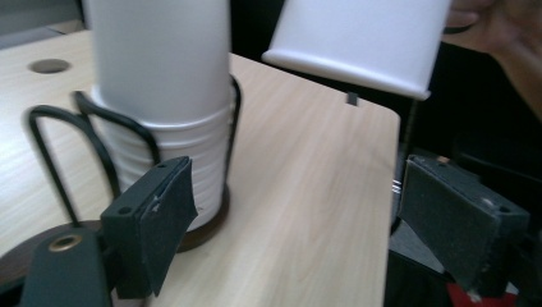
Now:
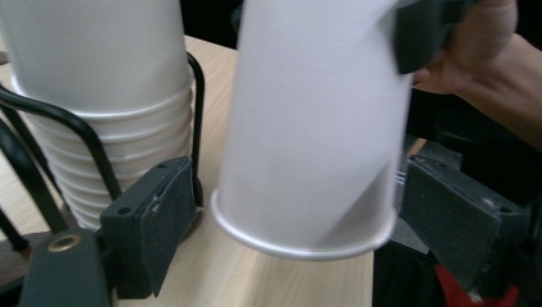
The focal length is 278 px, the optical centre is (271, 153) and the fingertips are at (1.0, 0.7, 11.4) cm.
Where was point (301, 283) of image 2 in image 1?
[316, 285]
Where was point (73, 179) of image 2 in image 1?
[131, 177]
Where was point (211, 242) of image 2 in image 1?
[237, 241]
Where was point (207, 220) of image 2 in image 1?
[234, 221]
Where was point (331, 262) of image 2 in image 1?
[345, 269]
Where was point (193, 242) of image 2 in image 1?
[220, 240]
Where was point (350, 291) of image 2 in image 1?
[362, 296]
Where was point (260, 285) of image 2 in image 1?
[279, 284]
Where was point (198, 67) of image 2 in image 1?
[237, 87]
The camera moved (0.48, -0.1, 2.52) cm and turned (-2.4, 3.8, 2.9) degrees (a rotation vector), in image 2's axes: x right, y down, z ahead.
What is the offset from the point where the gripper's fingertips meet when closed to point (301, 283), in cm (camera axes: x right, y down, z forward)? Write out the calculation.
Same point in image 1: (316, 285)
Lens distortion: small
Corrected for the turn = (316, 285) rotated by (2.4, -3.8, -2.9) degrees = (303, 268)
Shift in y = 268 - 283 = -15 px
Pixels from centre = 268 - 153 = 115 px
Depth = (focal length * move down - pixels from centre * move ahead) / shift = (278 * (-0.1) - 115 * 2.52) / (-15) = (-27.8 - 289.8) / (-15) = -317.6 / (-15) = 21.2 cm
Right of the camera = (x - centre x) * depth / focal length = (301 - 271) * 21.2 / 278 = 2.3 cm
Down from the camera = (y - centre y) * depth / focal length = (283 - 153) * 21.2 / 278 = 9.9 cm
From the fingertips = (right, down, depth) - fingertips = (2.3, 9.9, 21.2) - (1.0, 0.7, 11.4) = (1.3, 9.2, 9.8) cm
Would closing now pinch that exact spot? no
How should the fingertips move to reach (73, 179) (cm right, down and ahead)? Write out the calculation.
Same point in image 1: (131, 177)
Lens distortion: small
Corrected for the turn = (131, 177) rotated by (2.4, -3.8, -2.9) degrees = (109, 174)
Shift in x = 109 - 73 = 36 px
Pixels from centre = 109 - 271 = -162 px
Depth = (focal length * move right - pixels from centre * move ahead) / shift = (278 * 0.48 - (-162) * 2.52) / 36 = (133.44 - (-408.24)) / 36 = 541.68 / 36 = 15.0 cm
Right of the camera = (x - centre x) * depth / focal length = (73 - 271) * 15.0 / 278 = -10.7 cm
Down from the camera = (y - centre y) * depth / focal length = (179 - 153) * 15.0 / 278 = 1.4 cm
From the fingertips = (right, down, depth) - fingertips = (-10.7, 1.4, 15.0) - (1.0, 0.7, 11.4) = (-11.7, 0.7, 3.6) cm
Would closing now pinch that exact spot? no
